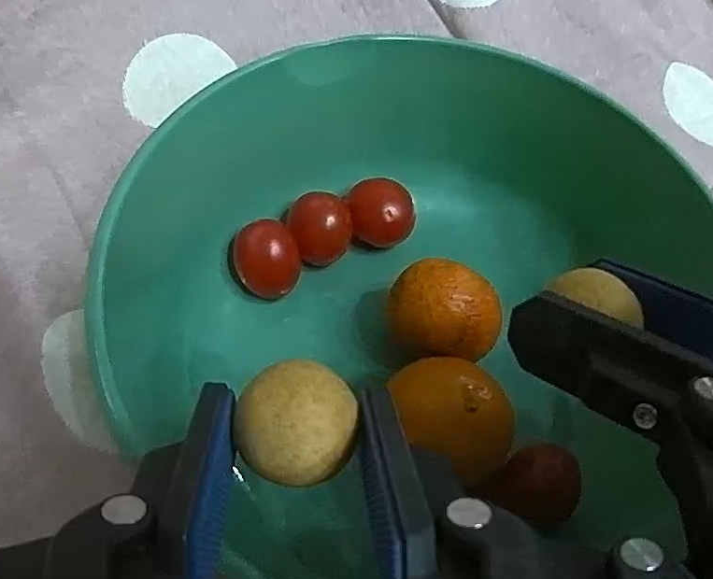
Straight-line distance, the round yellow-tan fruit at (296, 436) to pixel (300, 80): 14.2 centimetres.
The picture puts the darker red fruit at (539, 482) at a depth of 17.0 centimetres.
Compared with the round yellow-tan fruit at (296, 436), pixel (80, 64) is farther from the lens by 16.7 centimetres.
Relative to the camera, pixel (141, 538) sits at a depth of 7.1 centimetres.
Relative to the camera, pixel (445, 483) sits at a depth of 8.9 centimetres.
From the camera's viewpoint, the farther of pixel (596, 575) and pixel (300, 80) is pixel (300, 80).
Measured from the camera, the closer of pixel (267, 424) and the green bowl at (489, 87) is pixel (267, 424).
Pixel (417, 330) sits 19.2 centimetres from the camera.
